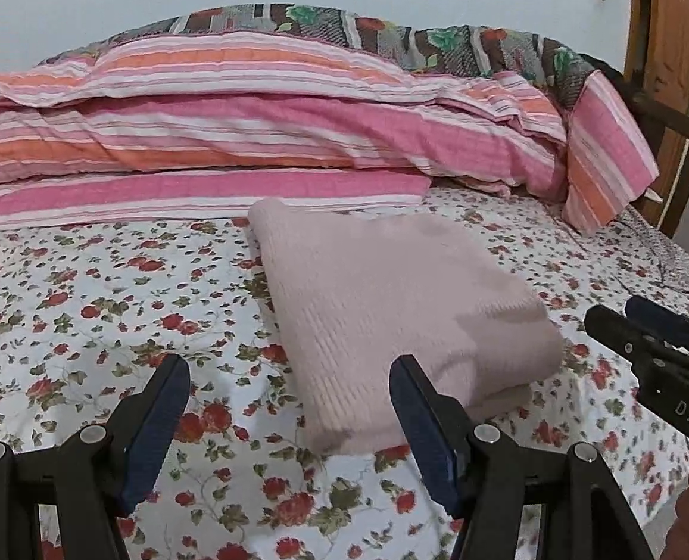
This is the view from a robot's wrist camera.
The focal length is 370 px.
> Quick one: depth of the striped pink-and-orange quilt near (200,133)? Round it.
44 centimeters.
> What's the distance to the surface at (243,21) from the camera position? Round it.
49 centimeters.
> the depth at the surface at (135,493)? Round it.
6 centimeters.
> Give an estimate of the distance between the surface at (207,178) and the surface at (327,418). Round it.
40 centimeters.
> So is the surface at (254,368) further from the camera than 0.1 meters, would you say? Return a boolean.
True
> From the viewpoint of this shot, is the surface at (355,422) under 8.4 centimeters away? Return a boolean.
False
